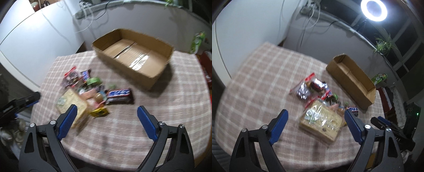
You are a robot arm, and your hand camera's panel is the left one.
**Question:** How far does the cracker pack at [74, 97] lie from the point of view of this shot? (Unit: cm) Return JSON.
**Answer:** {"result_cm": 21.8}

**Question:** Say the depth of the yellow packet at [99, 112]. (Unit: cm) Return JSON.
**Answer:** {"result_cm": 19.3}

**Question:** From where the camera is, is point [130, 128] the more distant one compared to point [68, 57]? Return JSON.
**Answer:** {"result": false}

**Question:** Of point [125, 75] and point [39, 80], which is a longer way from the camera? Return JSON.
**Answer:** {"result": "point [39, 80]"}

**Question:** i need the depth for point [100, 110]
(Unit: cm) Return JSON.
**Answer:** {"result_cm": 19.1}

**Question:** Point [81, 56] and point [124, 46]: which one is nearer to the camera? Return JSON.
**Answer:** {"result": "point [124, 46]"}

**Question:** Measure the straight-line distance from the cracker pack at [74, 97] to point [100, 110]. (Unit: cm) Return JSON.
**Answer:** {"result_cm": 8.8}

